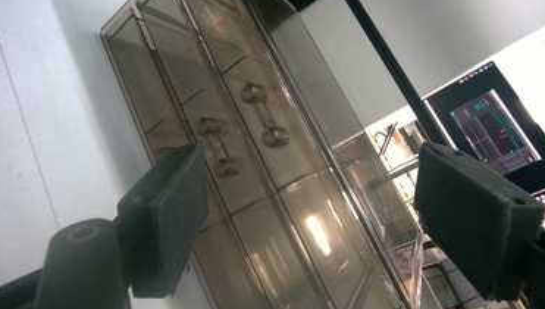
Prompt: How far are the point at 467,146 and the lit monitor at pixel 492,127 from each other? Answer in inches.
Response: 5.7

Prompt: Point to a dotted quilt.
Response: Not in frame.

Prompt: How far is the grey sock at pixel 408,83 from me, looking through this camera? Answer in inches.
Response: Not in view.

